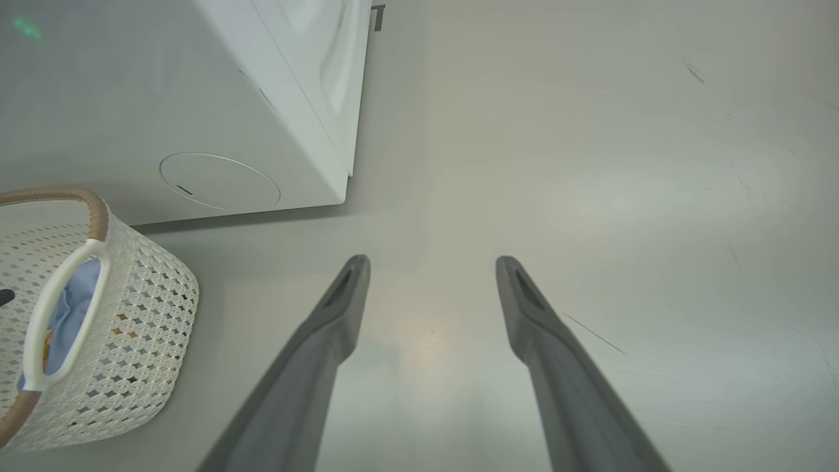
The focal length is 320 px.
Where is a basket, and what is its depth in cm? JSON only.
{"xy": [86, 404], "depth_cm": 25.0}
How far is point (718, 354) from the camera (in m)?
0.27
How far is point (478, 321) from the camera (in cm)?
32.6
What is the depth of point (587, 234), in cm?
34.7
